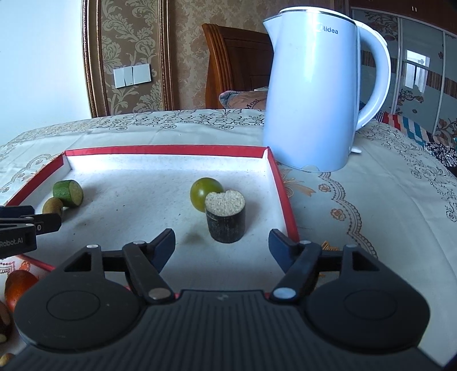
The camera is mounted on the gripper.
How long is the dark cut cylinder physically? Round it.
4 cm.
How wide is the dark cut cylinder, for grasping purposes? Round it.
Close to 3 cm.
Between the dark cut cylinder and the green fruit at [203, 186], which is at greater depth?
That's the green fruit.
